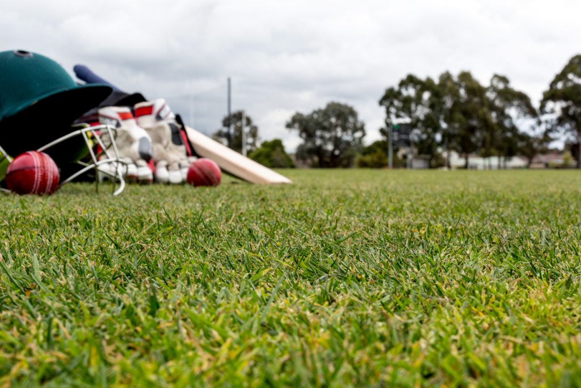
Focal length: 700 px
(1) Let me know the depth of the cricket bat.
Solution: Looks like 156.8 centimeters.
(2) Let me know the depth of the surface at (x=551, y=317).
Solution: Looks like 69.1 centimeters.
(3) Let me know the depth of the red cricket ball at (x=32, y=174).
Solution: Looks like 108.7 centimeters.
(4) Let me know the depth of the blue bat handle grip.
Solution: Looks like 156.9 centimeters.
